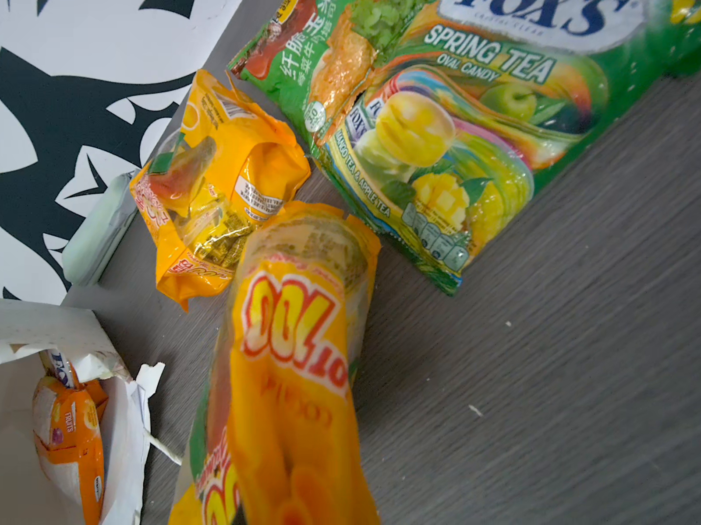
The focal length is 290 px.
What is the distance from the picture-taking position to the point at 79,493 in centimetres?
26.5

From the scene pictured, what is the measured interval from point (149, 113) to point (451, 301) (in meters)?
0.49

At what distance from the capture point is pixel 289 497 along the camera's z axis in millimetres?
60

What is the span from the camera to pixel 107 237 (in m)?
0.37

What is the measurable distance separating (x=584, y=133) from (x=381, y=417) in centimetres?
16.2

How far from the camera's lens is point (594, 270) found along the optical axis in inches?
5.83

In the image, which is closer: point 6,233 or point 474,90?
point 474,90

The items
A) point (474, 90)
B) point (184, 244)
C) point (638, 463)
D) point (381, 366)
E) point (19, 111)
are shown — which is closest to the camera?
point (638, 463)

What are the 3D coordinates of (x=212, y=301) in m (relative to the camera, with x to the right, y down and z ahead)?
(-0.136, 0.035, 0.269)

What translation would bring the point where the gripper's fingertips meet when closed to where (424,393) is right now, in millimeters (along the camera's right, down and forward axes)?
(54, 16, 74)

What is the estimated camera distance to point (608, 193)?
0.15m

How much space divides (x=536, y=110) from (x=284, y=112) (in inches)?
7.69

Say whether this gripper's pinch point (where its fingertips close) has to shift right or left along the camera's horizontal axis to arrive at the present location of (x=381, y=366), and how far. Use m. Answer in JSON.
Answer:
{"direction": "right", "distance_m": 0.032}

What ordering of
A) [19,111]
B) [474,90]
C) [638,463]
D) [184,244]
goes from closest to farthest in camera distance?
[638,463]
[474,90]
[184,244]
[19,111]

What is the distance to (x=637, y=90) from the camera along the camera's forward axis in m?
0.14

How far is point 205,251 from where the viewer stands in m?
0.22

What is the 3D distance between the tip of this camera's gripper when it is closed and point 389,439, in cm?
9.5

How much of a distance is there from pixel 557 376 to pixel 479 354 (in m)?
0.03

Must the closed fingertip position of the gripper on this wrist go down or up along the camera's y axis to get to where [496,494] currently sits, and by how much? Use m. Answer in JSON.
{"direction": "down", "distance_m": 0.048}

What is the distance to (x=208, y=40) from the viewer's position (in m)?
0.40

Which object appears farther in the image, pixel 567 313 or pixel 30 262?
pixel 30 262

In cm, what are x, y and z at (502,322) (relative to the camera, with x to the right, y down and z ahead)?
(7.4, 2.8, 15.9)

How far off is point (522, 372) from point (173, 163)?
0.28 m

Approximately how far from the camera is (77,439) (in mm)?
267

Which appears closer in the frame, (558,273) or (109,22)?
(558,273)

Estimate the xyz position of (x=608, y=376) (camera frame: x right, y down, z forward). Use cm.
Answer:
(10.4, 4.4, 13.8)

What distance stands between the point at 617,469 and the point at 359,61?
247mm
